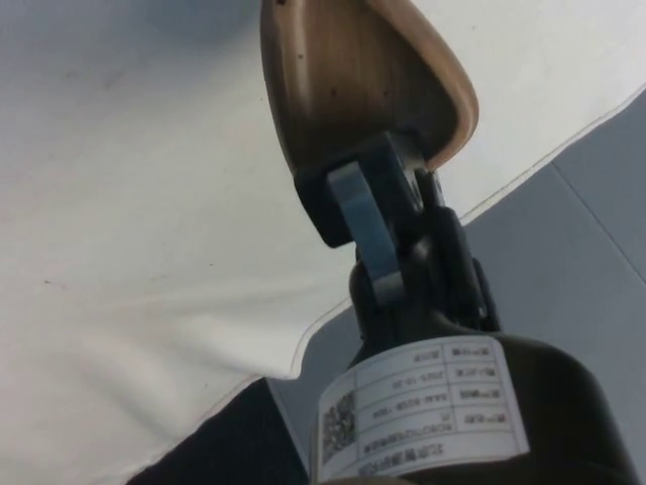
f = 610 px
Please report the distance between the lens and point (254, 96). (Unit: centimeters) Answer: approx. 30.8 cm
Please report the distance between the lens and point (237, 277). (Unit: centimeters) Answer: approx. 46.6 cm
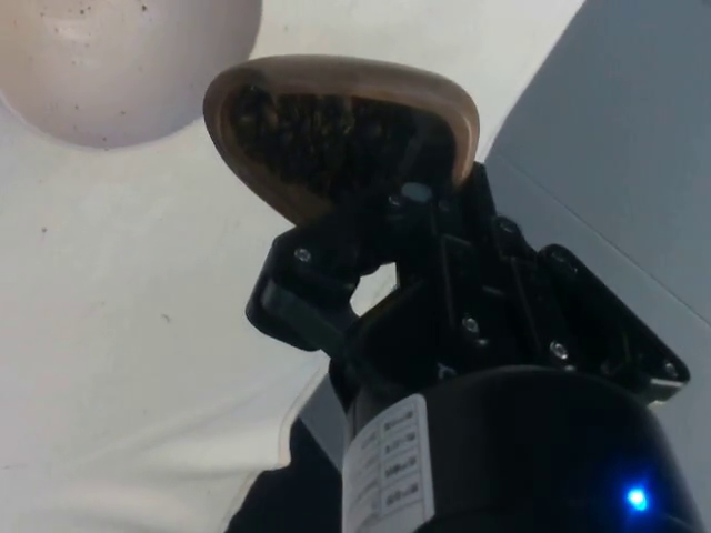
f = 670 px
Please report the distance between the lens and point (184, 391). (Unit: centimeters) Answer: approx. 59.3 cm
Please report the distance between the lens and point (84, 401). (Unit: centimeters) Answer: approx. 51.6 cm
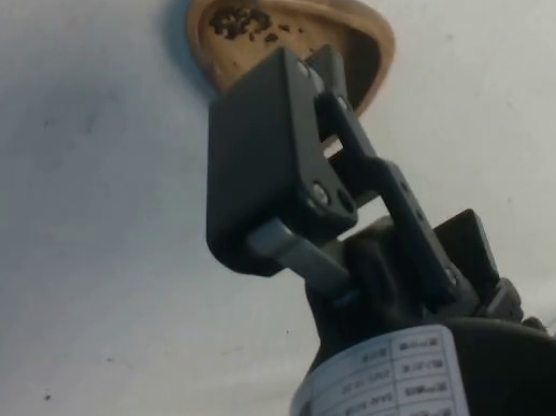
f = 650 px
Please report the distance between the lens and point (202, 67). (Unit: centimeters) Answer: approx. 29.8 cm
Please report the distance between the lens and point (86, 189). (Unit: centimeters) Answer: approx. 32.2 cm
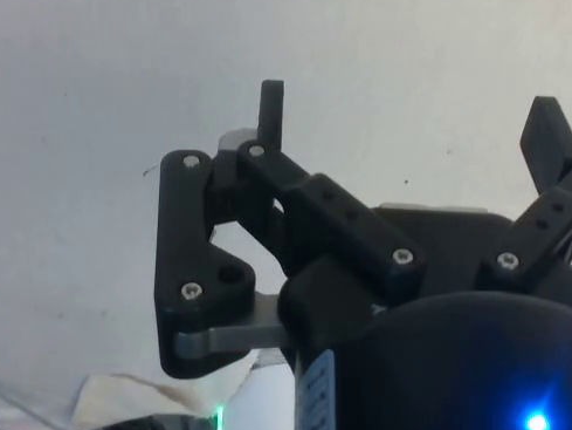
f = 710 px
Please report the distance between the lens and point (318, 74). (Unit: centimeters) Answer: approx. 48.8 cm
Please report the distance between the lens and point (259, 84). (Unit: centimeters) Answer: approx. 49.8 cm
